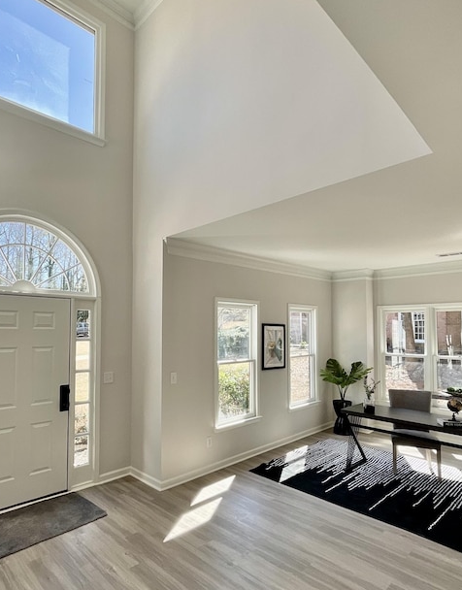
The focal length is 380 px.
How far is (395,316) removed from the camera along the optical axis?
21.6 feet

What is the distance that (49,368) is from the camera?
3.82 meters

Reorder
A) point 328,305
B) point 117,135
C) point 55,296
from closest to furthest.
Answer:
point 55,296 → point 117,135 → point 328,305

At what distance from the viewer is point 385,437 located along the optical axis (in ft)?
20.3

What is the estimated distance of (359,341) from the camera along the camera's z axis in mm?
6614

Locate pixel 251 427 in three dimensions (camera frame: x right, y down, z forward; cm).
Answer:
(27, 178, 515)

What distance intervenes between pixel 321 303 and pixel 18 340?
483cm

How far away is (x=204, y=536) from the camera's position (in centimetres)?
316

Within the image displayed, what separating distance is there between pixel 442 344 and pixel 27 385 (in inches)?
228

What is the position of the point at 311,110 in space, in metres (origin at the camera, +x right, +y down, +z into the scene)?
(0.60, -1.39, 2.93)

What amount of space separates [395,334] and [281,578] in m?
4.74

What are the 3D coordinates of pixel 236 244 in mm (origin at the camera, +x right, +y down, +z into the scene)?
(53, -604, 4534)

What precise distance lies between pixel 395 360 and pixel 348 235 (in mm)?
3202

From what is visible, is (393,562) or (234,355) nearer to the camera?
(393,562)

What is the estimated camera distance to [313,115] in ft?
9.55

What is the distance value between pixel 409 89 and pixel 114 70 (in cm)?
411

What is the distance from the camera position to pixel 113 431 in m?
4.34

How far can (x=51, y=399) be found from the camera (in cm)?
383

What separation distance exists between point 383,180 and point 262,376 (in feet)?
10.9

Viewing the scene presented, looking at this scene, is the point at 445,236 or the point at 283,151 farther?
the point at 445,236

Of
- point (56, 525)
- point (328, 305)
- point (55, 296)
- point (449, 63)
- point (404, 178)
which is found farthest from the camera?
point (328, 305)

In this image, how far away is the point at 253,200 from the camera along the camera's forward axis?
3.28 metres

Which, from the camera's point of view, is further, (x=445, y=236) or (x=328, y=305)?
(x=328, y=305)
